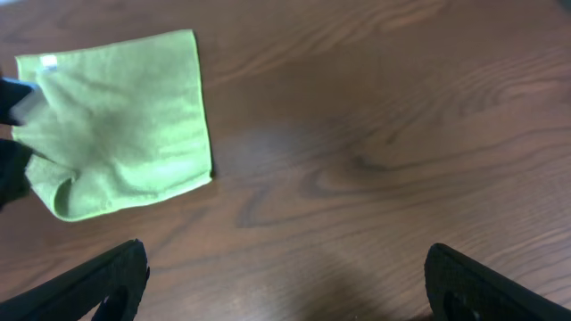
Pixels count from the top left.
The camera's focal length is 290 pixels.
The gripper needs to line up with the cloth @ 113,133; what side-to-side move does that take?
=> left: 0.255 meters
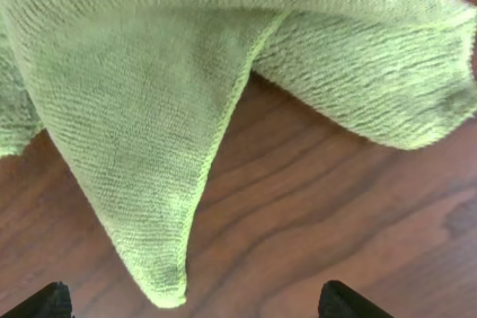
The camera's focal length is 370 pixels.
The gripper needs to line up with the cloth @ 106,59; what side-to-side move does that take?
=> left: 0.030 meters
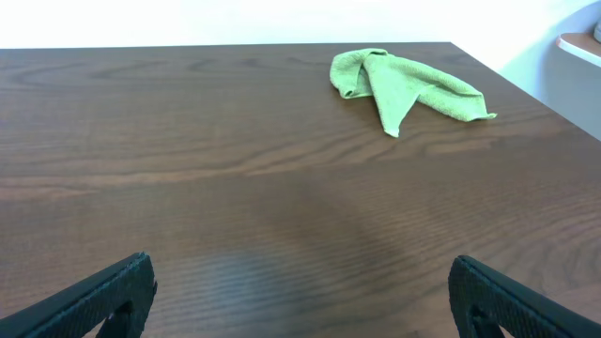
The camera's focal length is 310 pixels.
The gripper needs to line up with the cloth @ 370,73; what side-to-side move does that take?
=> right: 0.101 meters
